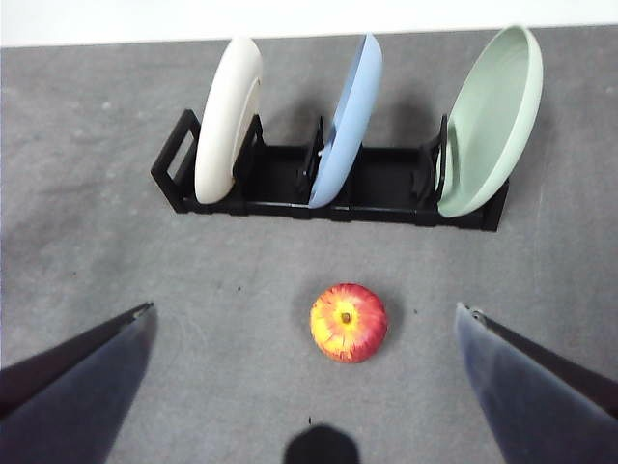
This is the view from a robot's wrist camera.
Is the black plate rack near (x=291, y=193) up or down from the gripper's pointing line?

down

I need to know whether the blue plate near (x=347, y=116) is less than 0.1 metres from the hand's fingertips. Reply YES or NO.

NO.

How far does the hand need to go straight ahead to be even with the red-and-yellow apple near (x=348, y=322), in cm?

21.8

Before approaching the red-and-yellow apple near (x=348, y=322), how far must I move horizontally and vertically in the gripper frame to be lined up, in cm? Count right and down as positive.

2.9, 14.5

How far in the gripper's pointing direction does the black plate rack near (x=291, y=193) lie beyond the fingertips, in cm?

42.7

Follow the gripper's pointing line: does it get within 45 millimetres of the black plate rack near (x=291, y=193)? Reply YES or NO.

NO.

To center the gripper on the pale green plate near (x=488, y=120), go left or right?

right

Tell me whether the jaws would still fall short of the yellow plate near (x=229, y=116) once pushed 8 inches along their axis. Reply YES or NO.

YES.

